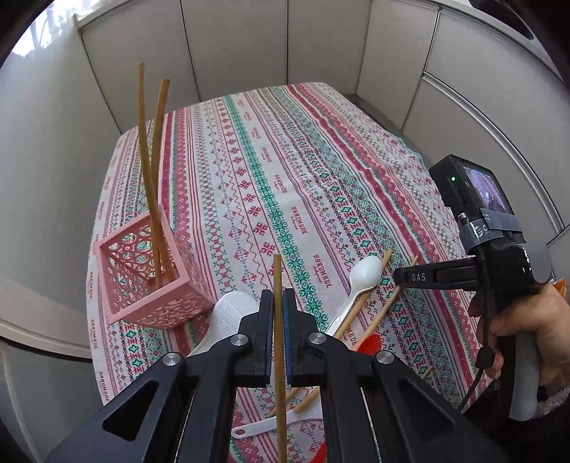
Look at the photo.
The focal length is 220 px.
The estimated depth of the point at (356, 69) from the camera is 81.4 centimeters.
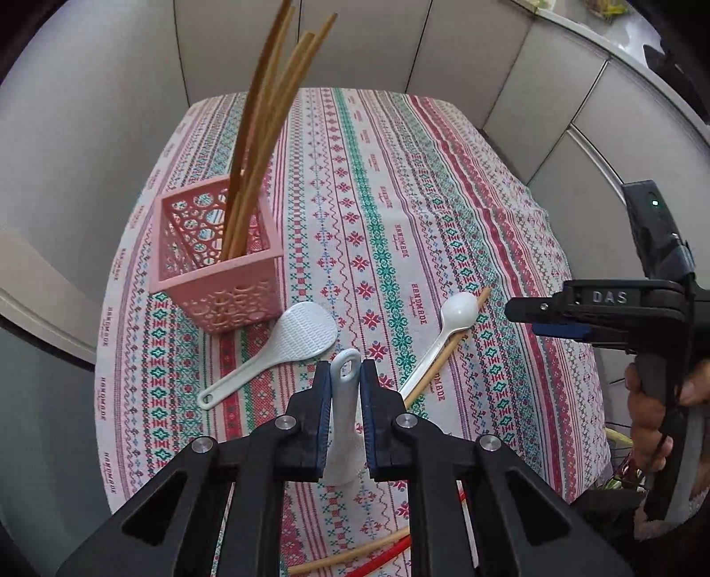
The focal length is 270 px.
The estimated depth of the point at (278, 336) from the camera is 21.2 centimeters.
